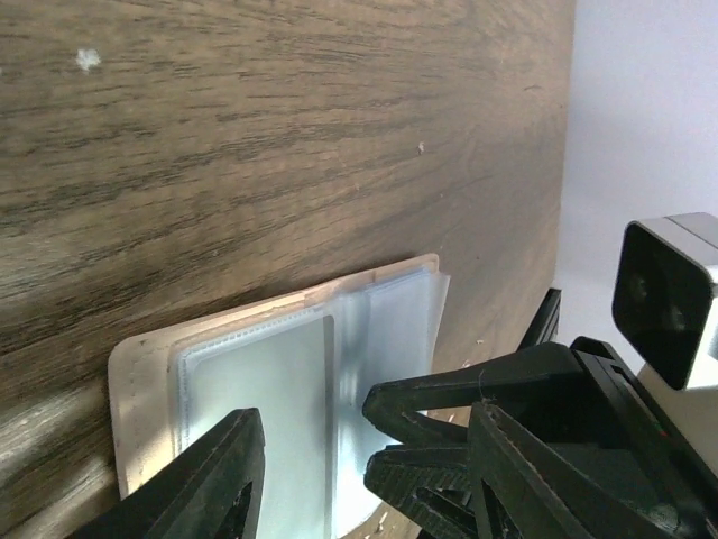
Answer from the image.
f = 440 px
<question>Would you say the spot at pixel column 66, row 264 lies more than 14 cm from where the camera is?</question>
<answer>nope</answer>
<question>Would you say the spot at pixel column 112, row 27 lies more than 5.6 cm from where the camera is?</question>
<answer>yep</answer>
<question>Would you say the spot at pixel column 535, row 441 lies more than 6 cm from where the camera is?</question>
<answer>yep</answer>
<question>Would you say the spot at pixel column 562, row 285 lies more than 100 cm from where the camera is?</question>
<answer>nope</answer>
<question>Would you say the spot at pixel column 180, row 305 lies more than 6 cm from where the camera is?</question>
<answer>yep</answer>
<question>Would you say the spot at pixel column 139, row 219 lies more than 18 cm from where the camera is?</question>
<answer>nope</answer>
